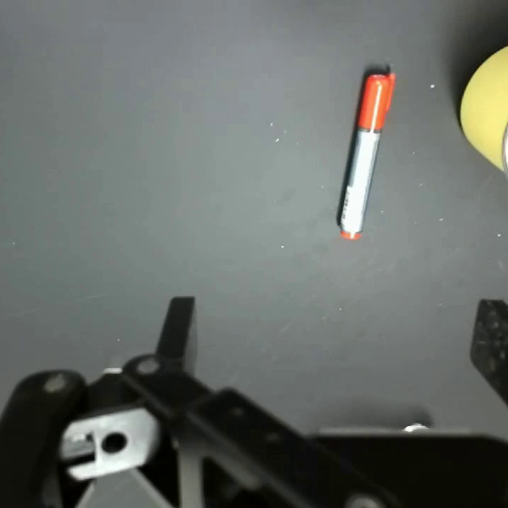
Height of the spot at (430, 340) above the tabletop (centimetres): 0
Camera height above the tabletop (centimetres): 39
